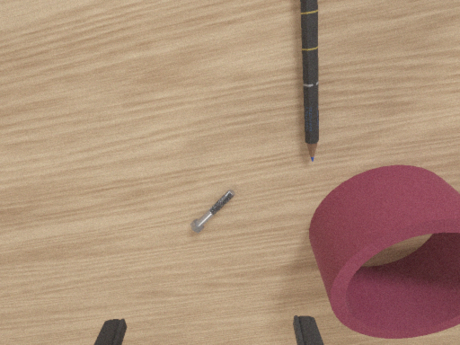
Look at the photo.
Gripper needs to face the roll of tape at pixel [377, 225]. What's the shift across and up/down?
(a) 0.08m left; 0.02m down
(b) 0.08m right; 0.02m up
(c) 0.08m right; 0.02m down
(d) 0.08m left; 0.02m up
Answer: (b) 0.08m right; 0.02m up
What is the projected distance from the fingertips to the spot at pixel [44, 153] along the approach direction?
(a) 0.04m
(b) 0.07m
Answer: (b) 0.07m
Along the approach direction, how far is the roll of tape past the fingertips?
(a) 0.07m
(b) 0.26m
(c) 0.03m
(d) 0.13m
Answer: (c) 0.03m
